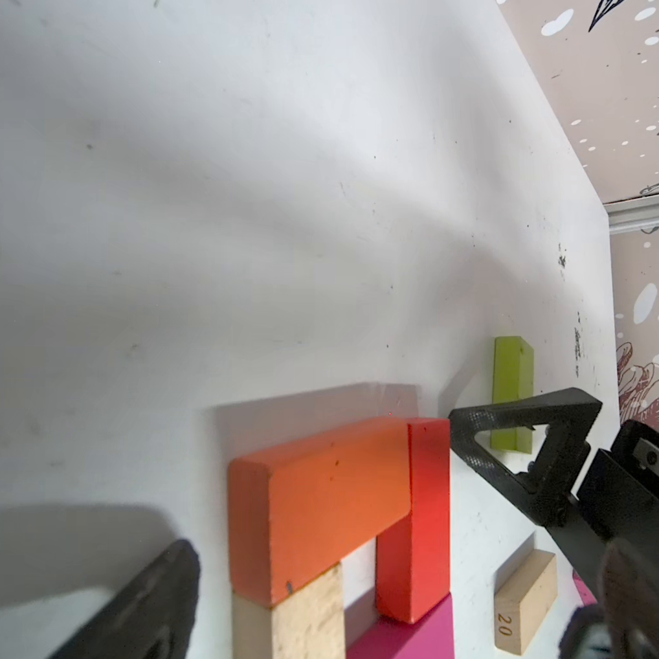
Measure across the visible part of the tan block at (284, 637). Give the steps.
Physical size ≈ 2.8 cm
Opposite edges: (233, 639), (344, 636)
Size in pixels = sqrt((344 - 233)^2 + (639 - 636)^2) = 111 px
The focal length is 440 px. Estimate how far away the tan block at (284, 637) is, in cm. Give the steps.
Depth = focal length * physical size / size in pixels = 440 * 2.8 / 111 = 11.1 cm
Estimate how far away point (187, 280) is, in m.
0.102
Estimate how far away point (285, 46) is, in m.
0.134
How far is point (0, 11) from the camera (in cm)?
7.6
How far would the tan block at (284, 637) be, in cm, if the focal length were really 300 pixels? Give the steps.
Depth = focal length * physical size / size in pixels = 300 * 2.8 / 111 = 7.6 cm
